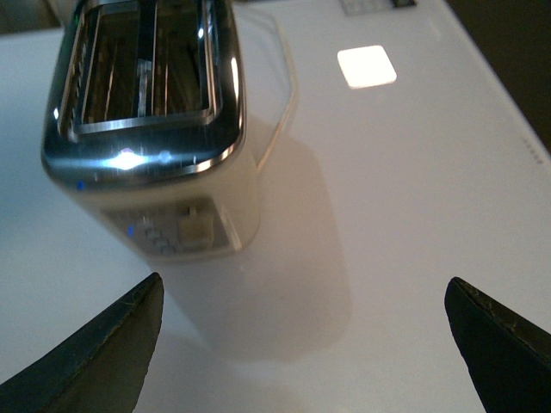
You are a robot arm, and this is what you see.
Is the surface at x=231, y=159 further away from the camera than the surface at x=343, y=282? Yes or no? no
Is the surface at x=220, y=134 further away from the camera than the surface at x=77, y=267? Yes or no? no
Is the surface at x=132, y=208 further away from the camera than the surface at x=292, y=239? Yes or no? no
